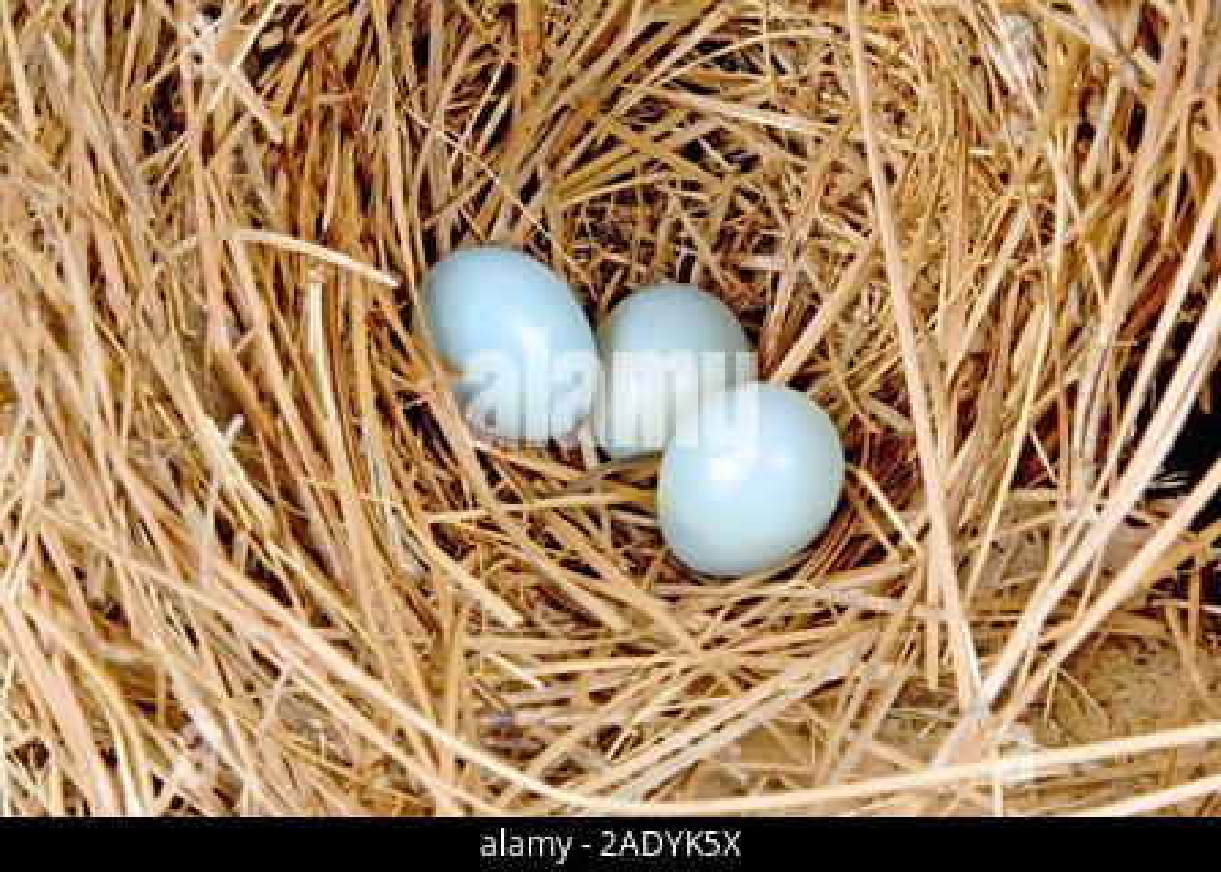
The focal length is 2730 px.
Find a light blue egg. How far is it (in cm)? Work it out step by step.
Position in the image: (511, 344)
Endpoints: (456, 252), (565, 434)
Size in the image = √((565 − 456)² + (434 − 252)²) = 212 px
Real size ≈ 2.0 cm
Depth = focal length × real size / size in the image = 2730 × 2.0 / 212 = 25.8 cm
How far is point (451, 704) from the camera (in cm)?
22.7
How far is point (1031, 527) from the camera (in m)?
0.24
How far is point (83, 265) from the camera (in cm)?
22.8
